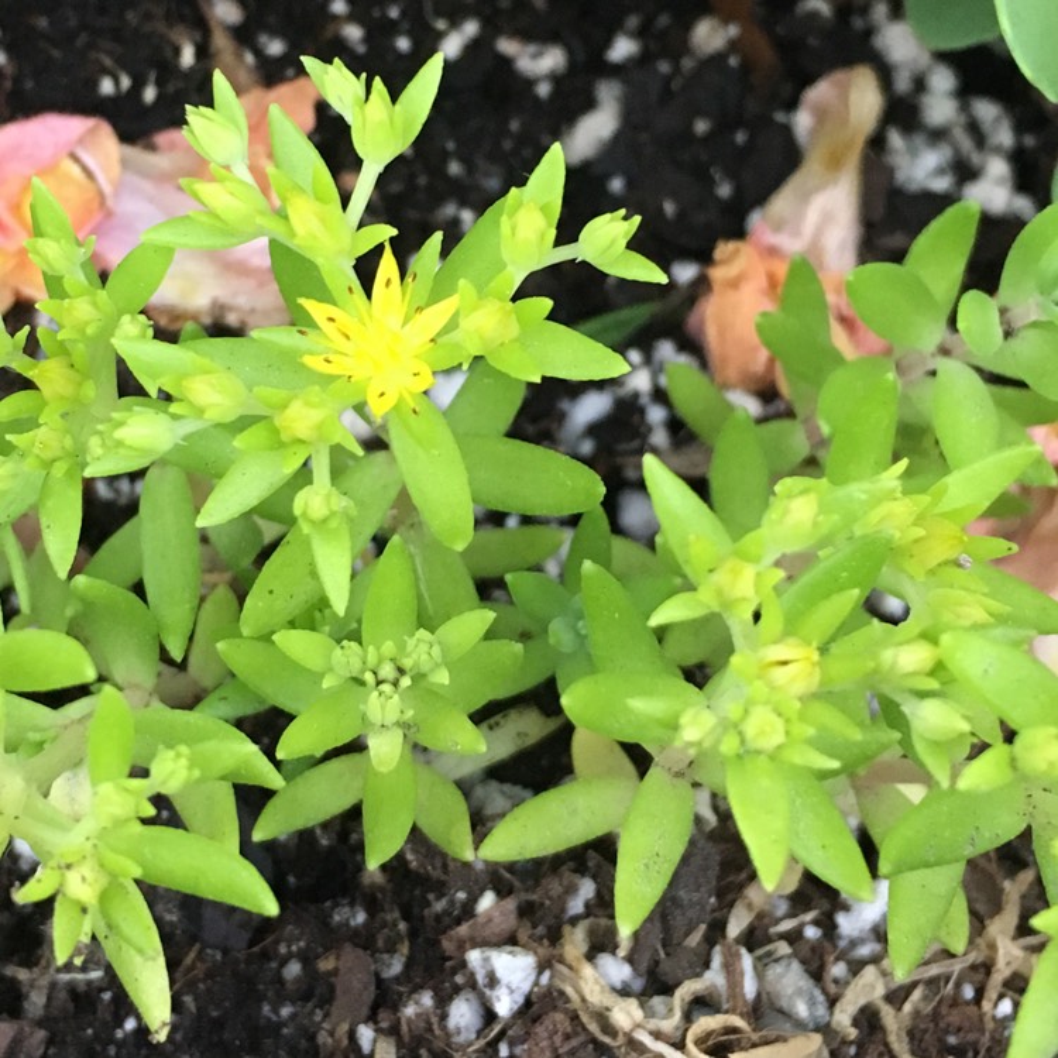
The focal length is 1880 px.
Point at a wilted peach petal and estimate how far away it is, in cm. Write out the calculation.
Location: (794, 233)
Opposite edges: (732, 385), (868, 67)
Apparent size = √((868 − 732)² + (385 − 67)²) = 346 px
Actual size ≈ 4.3 cm
Distance = focal length × actual size ÷ apparent size = 1880 × 4.3 ÷ 346 = 23.4 cm
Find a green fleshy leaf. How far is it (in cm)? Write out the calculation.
Location: (169, 555)
Opposite edges: (162, 463), (178, 659)
Apparent size = √((178 − 162)² + (659 − 463)²) = 197 px
Actual size ≈ 2.0 cm
Distance = focal length × actual size ÷ apparent size = 1880 × 2.0 ÷ 197 = 19.1 cm
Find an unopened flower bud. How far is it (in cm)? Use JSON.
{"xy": [377, 127], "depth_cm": 16.8}
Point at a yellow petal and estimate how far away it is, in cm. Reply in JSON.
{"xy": [388, 292], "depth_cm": 16.6}
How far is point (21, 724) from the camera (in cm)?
17.9
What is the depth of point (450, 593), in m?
0.19
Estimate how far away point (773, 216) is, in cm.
23.6
